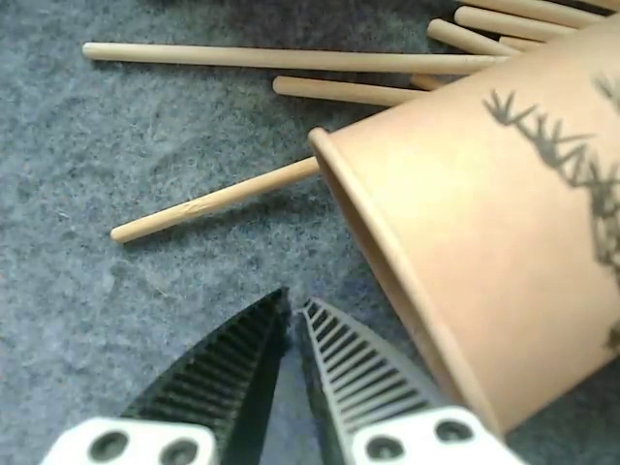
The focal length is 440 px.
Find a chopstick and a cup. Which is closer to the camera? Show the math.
Chopstick: at (214, 199), depth: about 13.6 cm
Cup: at (484, 243), depth: about 6.4 cm
Comparison: 6.4 < 13.6
Closer to the camera: cup
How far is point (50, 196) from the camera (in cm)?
14.9
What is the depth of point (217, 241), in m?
0.141
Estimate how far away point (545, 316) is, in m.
0.064
